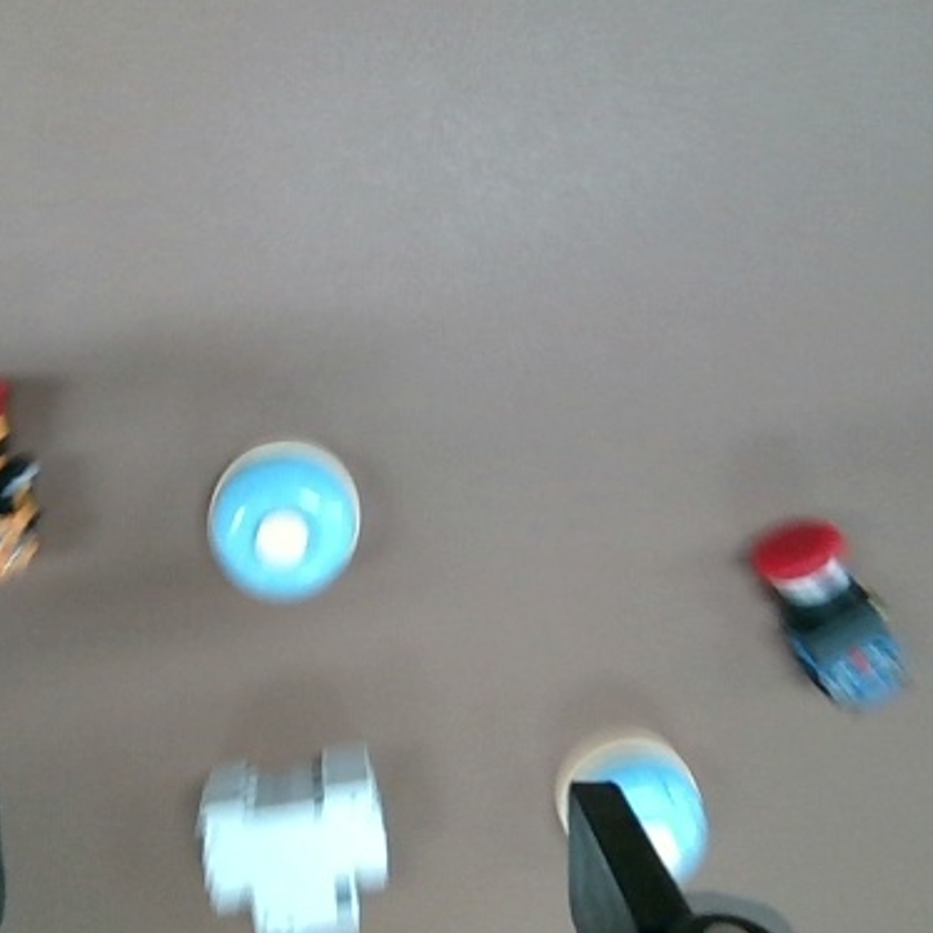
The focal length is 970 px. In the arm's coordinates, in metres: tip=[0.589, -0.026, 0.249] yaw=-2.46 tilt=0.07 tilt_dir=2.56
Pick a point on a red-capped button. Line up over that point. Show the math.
Red-capped button: pixel (829, 604)
Going straight down, the gripper lands at: (302, 492)
Gap right in the picture ≈ 0.223 m
Gap up in the picture ≈ -0.052 m
Picture right, in the arm's axes = (cos(yaw), sin(yaw)) = (cos(-2.46), sin(-2.46)) = (-0.777, -0.630)
Picture up, in the arm's axes = (-sin(yaw), cos(yaw)) = (0.630, -0.777)
Move = gap right × picture right + gap up × picture up = 0.223 × (-0.777, -0.630) + (-0.052) × (0.630, -0.777) = (-0.206, -0.100) m
Target = tip + move = (0.589, -0.026) + (-0.206, -0.100) = (0.383, -0.126) m
Distance to move = √((-0.206)² + (-0.100)²) = 0.229 m
Lined up before the move (within 0.02 m)? 0.229 ≥ 0.02, so no
